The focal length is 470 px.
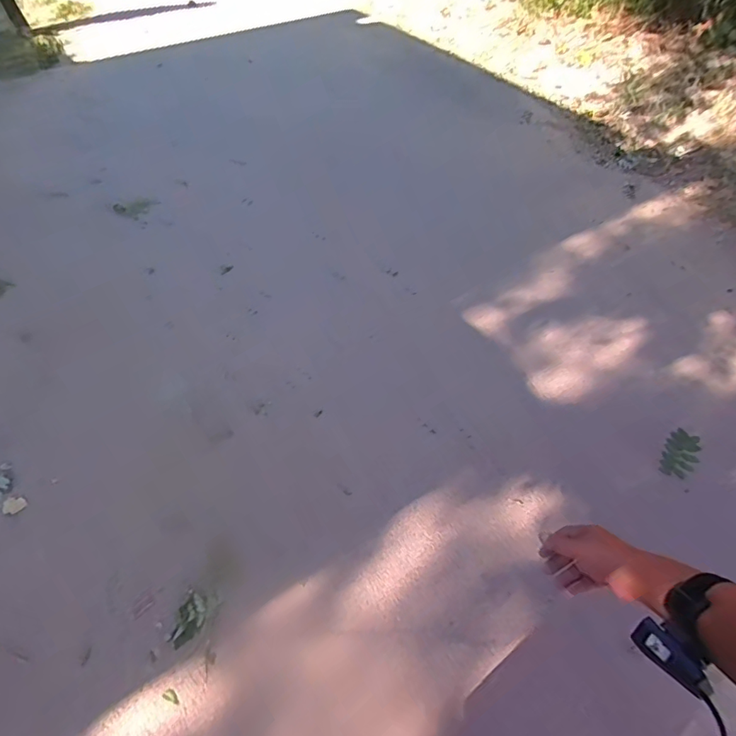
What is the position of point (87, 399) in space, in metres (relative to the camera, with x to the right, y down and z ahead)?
(-0.984, 0.109, 1.639)

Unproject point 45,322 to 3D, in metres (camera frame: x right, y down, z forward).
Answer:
(-1.318, -0.184, 1.912)

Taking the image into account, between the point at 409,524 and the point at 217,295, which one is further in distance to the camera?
the point at 217,295

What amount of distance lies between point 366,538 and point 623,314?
1259 mm

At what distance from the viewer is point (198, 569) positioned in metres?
1.313

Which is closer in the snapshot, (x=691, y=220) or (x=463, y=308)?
(x=463, y=308)

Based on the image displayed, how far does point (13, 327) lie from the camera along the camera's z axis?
6.221ft

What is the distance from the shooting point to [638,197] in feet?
7.386

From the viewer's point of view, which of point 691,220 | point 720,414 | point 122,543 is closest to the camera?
point 122,543

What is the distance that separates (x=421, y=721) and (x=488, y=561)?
16.57 inches

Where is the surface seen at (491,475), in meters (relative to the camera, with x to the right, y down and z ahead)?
(0.405, 0.352, 1.530)

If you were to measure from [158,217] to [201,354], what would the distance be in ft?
2.699

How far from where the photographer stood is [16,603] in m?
1.302

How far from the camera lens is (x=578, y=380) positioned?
5.378 feet

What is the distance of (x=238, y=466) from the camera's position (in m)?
1.442

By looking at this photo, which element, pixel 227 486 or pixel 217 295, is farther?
pixel 217 295

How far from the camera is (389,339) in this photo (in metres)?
1.886

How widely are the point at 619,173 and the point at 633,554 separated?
7.844ft

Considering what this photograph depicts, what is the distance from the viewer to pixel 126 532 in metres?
1.385

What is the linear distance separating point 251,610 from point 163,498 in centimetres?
43.5

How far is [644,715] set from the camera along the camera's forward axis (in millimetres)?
1044

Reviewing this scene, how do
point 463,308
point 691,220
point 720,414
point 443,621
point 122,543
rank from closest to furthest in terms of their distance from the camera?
point 443,621 < point 122,543 < point 720,414 < point 463,308 < point 691,220

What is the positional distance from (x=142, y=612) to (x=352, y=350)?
113.4 centimetres
